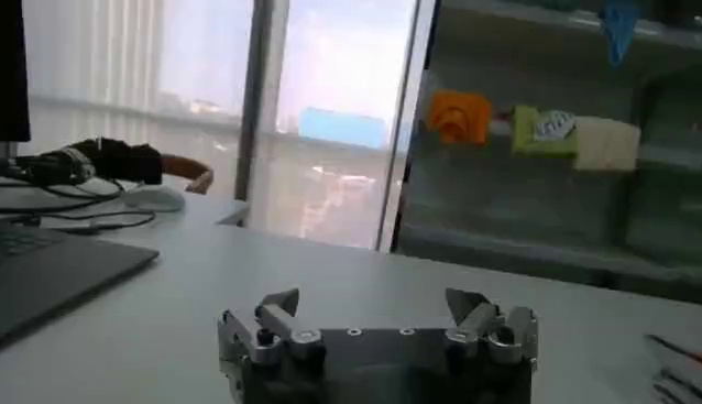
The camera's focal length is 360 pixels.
Comparing pixel [346, 228] and pixel [405, 221], the smaller distance from the camera belongs to pixel [405, 221].
Along the camera's viewing axis, pixel [388, 204] is 1.70 m out.
The segment joining pixel [612, 104] and pixel [484, 165] has a length of 0.57 m.
From the lens, pixel [484, 165] is about 1.49 m away.
